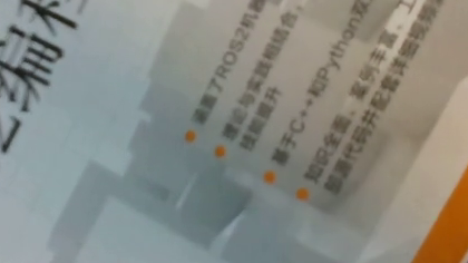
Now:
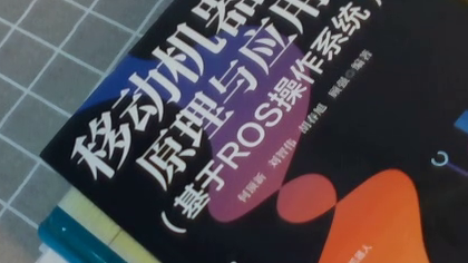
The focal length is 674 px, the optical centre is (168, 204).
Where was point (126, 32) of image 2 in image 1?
out of view
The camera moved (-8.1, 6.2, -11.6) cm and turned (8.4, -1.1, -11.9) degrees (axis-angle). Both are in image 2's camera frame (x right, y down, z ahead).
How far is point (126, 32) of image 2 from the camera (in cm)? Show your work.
Same point in image 1: out of view, so can't triangulate
Estimated depth ≈ 46.8 cm
